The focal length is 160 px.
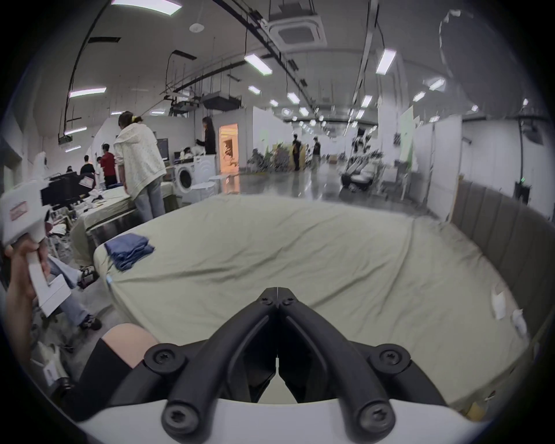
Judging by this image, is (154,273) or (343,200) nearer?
(154,273)

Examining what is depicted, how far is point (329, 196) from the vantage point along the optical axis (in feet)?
11.069

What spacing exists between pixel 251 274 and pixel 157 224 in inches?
27.72

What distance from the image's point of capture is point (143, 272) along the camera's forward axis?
408 millimetres

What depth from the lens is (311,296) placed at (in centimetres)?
37.3

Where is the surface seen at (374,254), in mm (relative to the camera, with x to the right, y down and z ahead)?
(353, 119, 528)

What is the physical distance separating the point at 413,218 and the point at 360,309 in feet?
3.032

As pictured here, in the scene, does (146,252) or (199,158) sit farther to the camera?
(199,158)

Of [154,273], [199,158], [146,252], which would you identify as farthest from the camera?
[199,158]

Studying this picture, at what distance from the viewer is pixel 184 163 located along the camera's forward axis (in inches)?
97.74

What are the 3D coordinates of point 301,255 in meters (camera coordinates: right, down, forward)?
(0.080, 0.111, 0.540)

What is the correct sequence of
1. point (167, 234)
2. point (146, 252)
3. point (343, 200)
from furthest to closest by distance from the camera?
point (343, 200) → point (167, 234) → point (146, 252)

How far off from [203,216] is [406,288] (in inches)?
39.18

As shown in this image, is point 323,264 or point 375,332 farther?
point 323,264

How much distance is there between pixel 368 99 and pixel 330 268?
7.917m

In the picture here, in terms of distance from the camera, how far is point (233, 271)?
458 millimetres

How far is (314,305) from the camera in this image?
1.138ft

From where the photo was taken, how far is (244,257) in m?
0.526

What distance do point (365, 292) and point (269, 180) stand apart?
505.5 centimetres

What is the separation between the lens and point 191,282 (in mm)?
403

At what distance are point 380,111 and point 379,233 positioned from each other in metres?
6.257

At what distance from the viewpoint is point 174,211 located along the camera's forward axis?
100.1 centimetres

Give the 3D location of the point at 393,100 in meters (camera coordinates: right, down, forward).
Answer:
(4.115, -4.302, 3.765)
